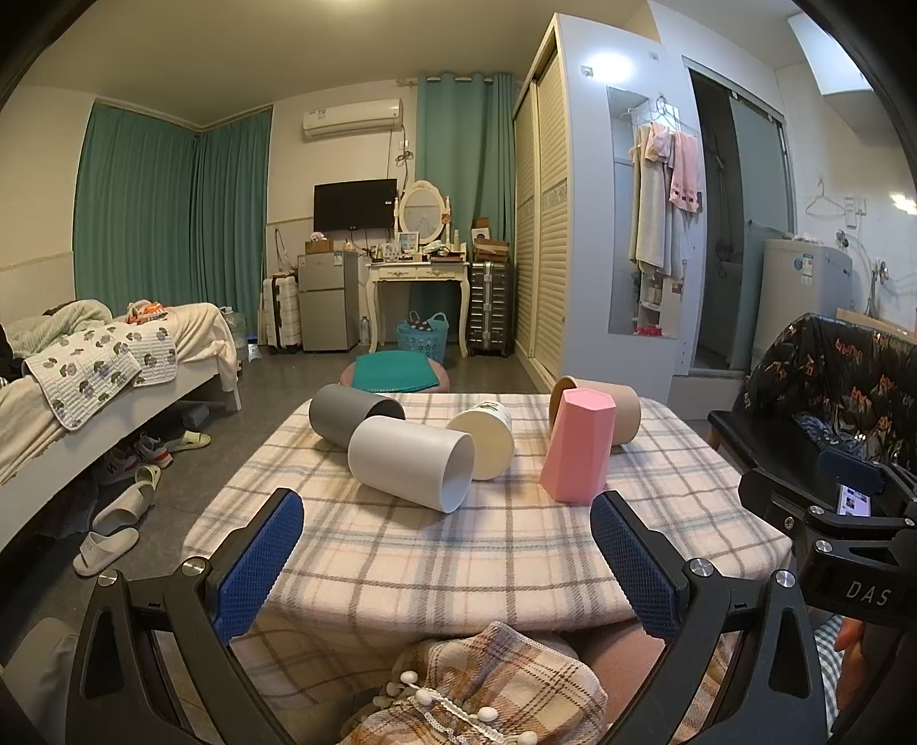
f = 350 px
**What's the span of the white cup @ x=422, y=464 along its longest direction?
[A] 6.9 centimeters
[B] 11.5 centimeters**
B

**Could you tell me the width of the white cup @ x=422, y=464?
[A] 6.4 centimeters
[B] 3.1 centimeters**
A

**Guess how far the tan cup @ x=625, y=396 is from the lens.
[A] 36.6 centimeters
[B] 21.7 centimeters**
A

